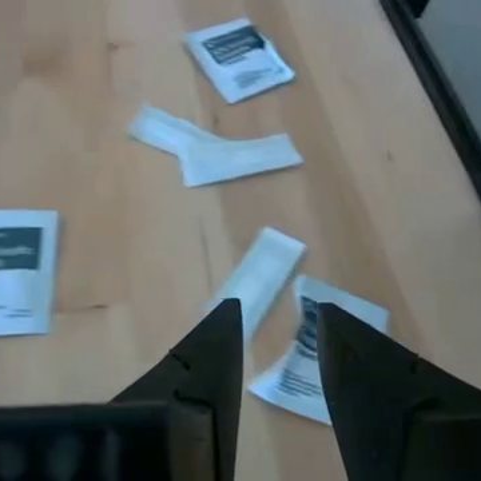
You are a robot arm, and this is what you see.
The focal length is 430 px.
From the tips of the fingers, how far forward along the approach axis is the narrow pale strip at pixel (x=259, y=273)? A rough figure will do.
Approx. 8 cm.
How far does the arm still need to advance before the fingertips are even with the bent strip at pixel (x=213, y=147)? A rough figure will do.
Approx. 13 cm.
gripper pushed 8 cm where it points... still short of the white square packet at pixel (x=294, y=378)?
Nope.
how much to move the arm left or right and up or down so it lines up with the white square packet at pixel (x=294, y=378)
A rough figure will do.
1 cm right, 6 cm down.
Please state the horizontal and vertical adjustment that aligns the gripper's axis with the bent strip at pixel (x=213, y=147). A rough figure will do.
3 cm left, 3 cm up.
